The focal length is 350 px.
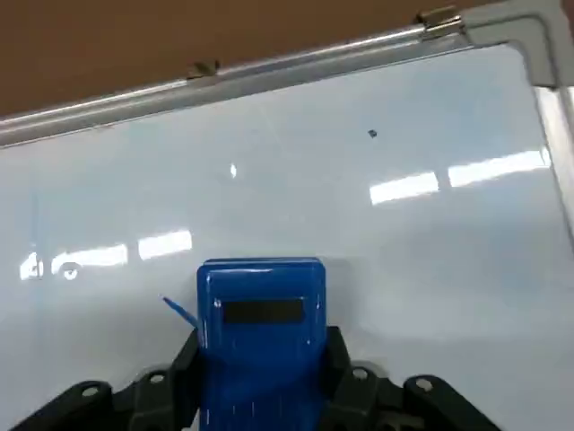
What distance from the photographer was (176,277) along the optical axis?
6.94 inches

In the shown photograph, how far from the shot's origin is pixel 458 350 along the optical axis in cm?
15.8

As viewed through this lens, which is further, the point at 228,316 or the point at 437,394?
the point at 228,316

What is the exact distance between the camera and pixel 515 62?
0.540ft

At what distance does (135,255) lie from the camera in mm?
179

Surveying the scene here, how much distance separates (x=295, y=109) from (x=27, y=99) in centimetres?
16.2

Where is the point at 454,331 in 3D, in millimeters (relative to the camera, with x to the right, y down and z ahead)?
(76, 53, 159)

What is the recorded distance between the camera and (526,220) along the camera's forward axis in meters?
0.158

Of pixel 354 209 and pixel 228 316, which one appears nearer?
pixel 228 316

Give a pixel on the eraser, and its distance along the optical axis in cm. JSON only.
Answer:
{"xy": [261, 333], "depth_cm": 13.1}

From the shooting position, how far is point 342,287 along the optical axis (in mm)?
166

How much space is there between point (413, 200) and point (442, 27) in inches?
3.32

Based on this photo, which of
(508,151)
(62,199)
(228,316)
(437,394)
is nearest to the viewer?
(437,394)

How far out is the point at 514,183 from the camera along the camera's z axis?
160 millimetres

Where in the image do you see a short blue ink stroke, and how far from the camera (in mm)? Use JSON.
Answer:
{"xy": [179, 312], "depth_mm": 174}

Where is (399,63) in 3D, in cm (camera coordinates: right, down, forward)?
(5.5, -7.6, 17.1)

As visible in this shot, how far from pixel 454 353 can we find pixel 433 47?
0.146 metres

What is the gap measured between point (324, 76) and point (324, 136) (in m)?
0.031

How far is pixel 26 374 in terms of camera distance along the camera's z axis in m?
0.181
